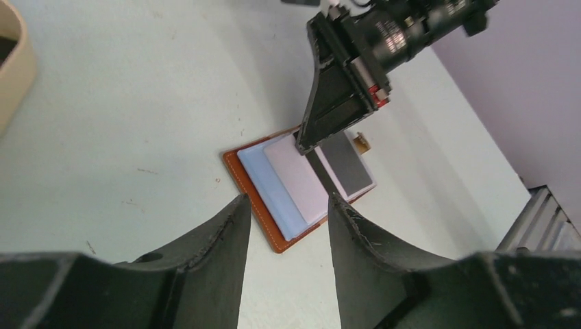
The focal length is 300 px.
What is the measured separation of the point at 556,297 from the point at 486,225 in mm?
487

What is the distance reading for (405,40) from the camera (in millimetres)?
256

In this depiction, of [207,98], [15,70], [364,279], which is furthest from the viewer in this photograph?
[207,98]

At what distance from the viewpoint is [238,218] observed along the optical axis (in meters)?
0.113

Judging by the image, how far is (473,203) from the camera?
0.441 m

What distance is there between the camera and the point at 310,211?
286mm

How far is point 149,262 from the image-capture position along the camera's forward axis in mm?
66

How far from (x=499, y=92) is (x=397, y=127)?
317 mm

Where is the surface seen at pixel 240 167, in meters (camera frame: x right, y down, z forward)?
(-0.048, 0.002, 0.275)

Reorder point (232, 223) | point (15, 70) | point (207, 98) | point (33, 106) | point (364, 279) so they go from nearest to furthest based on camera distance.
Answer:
point (364, 279) → point (232, 223) → point (15, 70) → point (33, 106) → point (207, 98)

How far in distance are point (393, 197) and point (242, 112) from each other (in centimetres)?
20.9

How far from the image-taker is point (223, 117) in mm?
292

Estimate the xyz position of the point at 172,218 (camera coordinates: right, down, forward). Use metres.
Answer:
(-0.095, 0.042, 0.233)

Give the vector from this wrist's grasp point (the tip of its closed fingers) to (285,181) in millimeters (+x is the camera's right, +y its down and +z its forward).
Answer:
(-5, -2, 135)

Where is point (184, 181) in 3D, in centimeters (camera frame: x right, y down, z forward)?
(-9.1, 1.3, 24.9)

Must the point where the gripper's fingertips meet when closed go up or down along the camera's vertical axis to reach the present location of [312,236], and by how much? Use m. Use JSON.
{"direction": "down", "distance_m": 0.051}

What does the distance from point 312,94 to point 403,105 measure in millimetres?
231

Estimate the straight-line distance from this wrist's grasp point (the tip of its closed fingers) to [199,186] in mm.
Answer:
130

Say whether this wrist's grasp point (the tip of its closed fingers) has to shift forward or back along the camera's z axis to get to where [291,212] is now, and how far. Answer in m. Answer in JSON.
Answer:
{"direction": "forward", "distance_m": 0.126}

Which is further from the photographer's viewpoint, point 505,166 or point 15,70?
point 505,166

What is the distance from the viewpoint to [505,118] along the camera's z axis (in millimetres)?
587

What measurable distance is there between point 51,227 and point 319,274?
0.697 ft

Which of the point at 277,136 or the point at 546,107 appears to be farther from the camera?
the point at 546,107

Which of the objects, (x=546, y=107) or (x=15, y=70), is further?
(x=546, y=107)

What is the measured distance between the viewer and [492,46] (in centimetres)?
56.1

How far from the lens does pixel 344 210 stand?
0.380ft

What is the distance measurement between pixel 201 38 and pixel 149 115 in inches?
4.54
